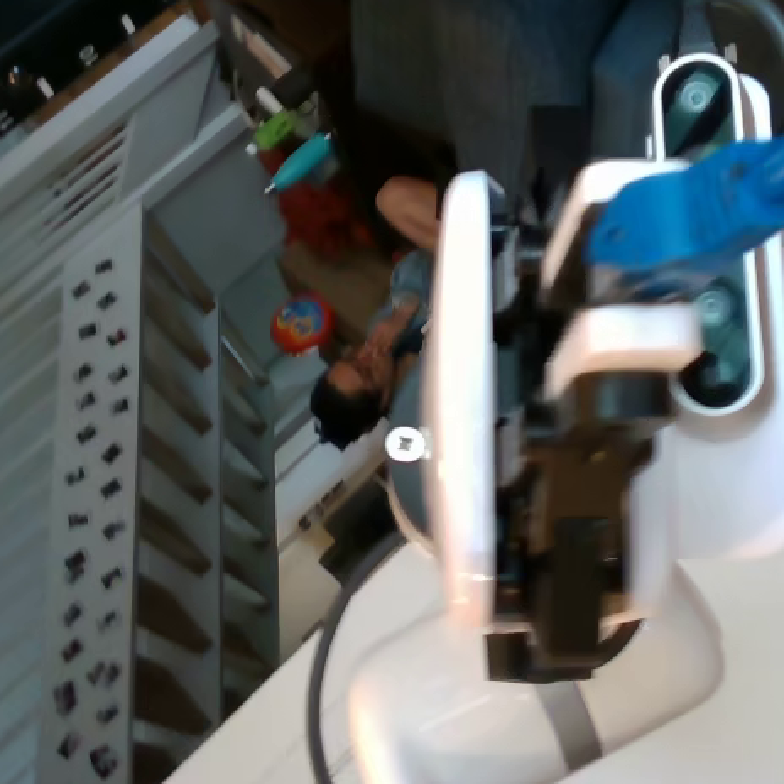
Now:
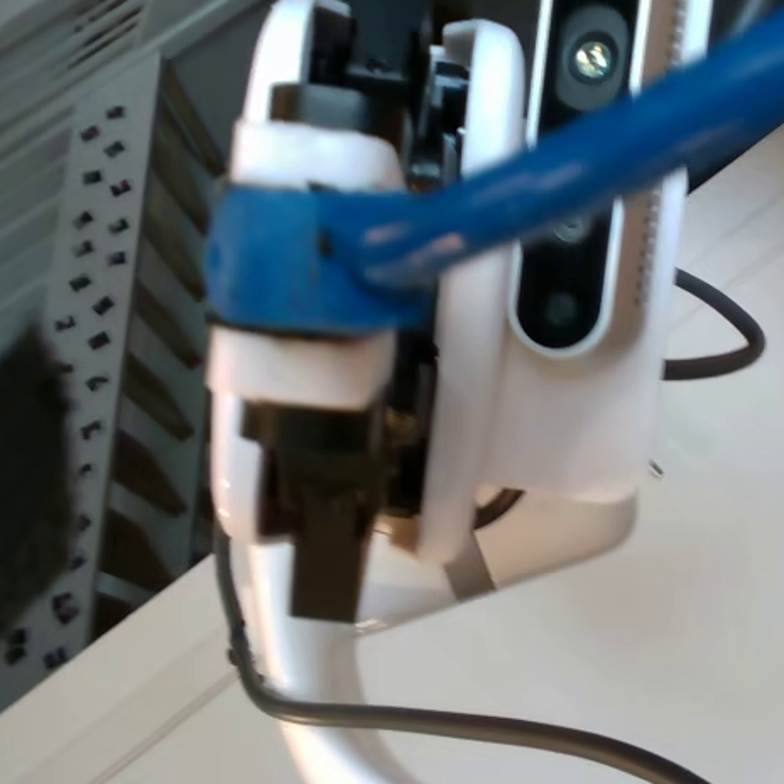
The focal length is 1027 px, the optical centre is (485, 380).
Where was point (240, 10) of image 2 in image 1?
[213, 154]
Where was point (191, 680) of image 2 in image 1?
out of view
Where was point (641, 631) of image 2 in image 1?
[702, 708]
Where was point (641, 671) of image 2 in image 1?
[709, 749]
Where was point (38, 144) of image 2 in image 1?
[30, 306]
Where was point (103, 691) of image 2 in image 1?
out of view
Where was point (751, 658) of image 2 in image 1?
out of view
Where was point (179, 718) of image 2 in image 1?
out of view
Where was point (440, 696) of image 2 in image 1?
out of view
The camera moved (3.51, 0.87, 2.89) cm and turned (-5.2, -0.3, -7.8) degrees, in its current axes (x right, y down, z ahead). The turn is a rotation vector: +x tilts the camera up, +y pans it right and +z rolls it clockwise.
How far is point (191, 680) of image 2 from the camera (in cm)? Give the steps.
Same point in image 1: out of view, so can't triangulate
Depth: about 136.3 cm
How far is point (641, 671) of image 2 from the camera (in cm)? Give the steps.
Same point in image 1: (709, 749)
Lens distortion: small
Without the rotation = (709, 749) rotated by (5.2, 0.3, 7.8) degrees = (664, 674)
Disparity in x = 664 - 641 = 23 px
Pixels from centre = 664 - 485 = 179 px
Depth = (focal length * move right - pixels from centre * move ahead) / disparity = (1027 * 3.51 - 179 * 2.89) / 23 = (3604.77 - 517.31) / 23 = 3087.46 / 23 = 134.2 cm
